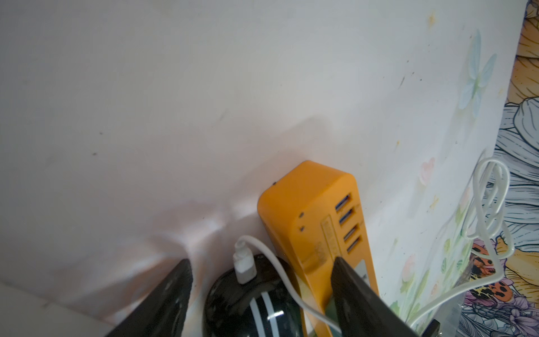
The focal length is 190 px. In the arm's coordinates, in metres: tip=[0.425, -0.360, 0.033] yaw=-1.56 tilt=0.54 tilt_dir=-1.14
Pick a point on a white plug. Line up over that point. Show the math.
White plug: pixel (244, 264)
Going straight down, the gripper lands at: (257, 260)
Gap right in the image: about -0.007 m
Gap up in the image: about 0.001 m
Image right, in the arm's axes = (cos(yaw), sin(yaw)) = (cos(-1.56), sin(-1.56)) = (0.011, -1.000)
Image up, in the arm's axes = (-sin(yaw), cos(yaw)) = (1.000, 0.011)
Move = gap right * image right + gap up * image up = -0.007 * (0.011, -1.000) + 0.001 * (1.000, 0.011) = (0.001, 0.007) m
New position = tip + move = (0.425, -0.360) + (0.001, 0.007) = (0.426, -0.353) m
Distance to move = sqrt(0.001^2 + 0.007^2) = 0.007 m
Lined up already (within 0.02 m)? 0.007 < 0.02, so yes
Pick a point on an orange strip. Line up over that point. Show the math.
Orange strip: pixel (309, 209)
Going straight down, the gripper lands at: (257, 260)
Gap right in the image: about 0.022 m
Gap up in the image: about 0.028 m
Image right, in the arm's axes = (cos(yaw), sin(yaw)) = (cos(-1.56), sin(-1.56)) = (0.011, -1.000)
Image up, in the arm's axes = (-sin(yaw), cos(yaw)) = (1.000, 0.011)
Move = gap right * image right + gap up * image up = 0.022 * (0.011, -1.000) + 0.028 * (1.000, 0.011) = (0.028, -0.022) m
New position = tip + move = (0.425, -0.360) + (0.028, -0.022) = (0.453, -0.382) m
Distance to move = sqrt(0.028^2 + (-0.022)^2) = 0.036 m
Lined up already (within 0.02 m)? 0.036 >= 0.02, so no
